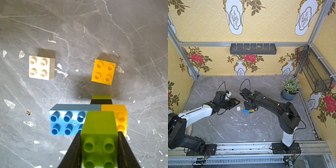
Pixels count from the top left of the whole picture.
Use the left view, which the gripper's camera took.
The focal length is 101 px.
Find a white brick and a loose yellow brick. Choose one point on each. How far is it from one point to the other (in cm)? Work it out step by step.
White brick: at (41, 67), depth ≈ 14.1 cm
Loose yellow brick: at (103, 71), depth ≈ 13.4 cm
Offset across the image ≈ 8.7 cm
Depth offset = 14.1 − 13.4 = 0.7 cm
Straight-line distance = √(offset across the image² + depth offset²) = √(8.7² + 0.7²) = 8.7 cm
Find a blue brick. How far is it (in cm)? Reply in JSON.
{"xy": [66, 121], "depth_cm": 11.9}
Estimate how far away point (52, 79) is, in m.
0.16
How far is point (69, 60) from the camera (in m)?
0.15
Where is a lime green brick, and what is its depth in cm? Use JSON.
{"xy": [99, 121], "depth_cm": 9.3}
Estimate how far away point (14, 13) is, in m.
0.14
